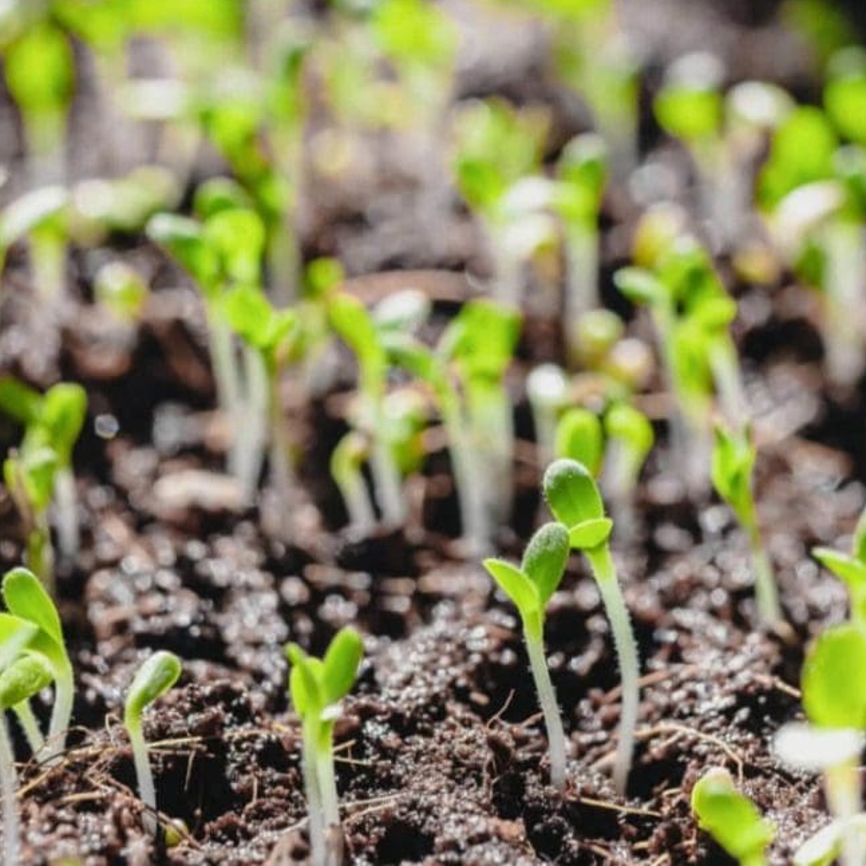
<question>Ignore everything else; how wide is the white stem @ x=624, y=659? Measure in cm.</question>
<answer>0.2cm.</answer>
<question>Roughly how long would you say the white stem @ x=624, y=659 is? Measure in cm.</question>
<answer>3.1cm.</answer>
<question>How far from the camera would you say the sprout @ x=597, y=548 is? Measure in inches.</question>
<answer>12.6in.</answer>
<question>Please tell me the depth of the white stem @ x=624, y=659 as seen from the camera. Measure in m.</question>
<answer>0.330m.</answer>
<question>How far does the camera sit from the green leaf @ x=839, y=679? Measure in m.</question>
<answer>0.290m.</answer>
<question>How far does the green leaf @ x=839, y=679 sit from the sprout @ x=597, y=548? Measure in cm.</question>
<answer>4.0cm.</answer>
